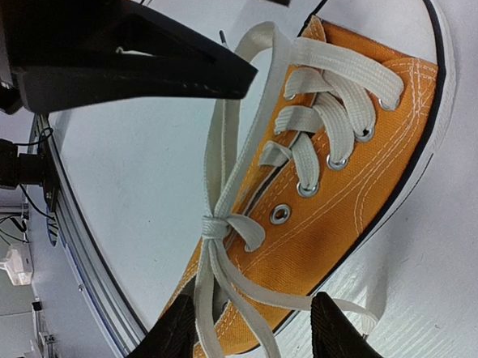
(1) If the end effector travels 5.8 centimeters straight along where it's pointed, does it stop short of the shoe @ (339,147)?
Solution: No
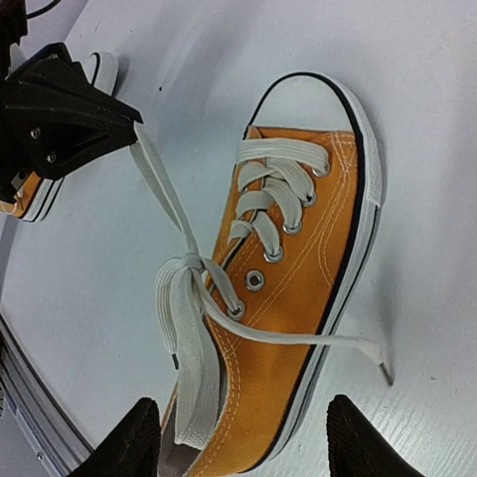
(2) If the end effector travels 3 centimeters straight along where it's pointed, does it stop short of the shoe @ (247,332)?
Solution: Yes
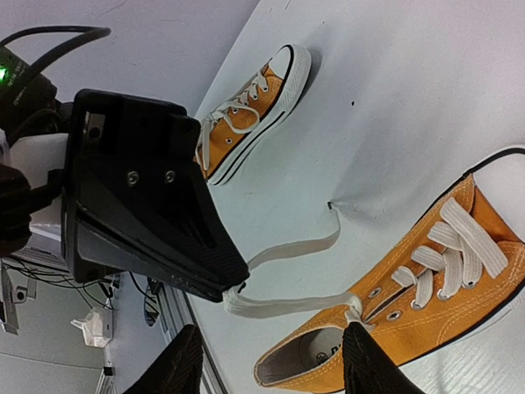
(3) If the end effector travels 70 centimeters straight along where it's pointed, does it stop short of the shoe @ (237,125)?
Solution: No
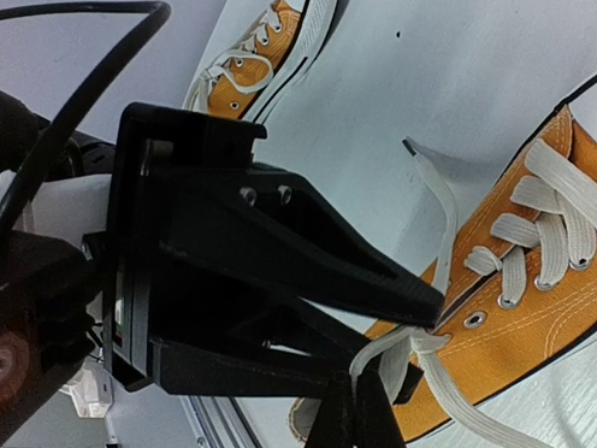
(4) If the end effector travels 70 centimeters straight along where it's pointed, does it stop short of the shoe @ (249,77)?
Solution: No
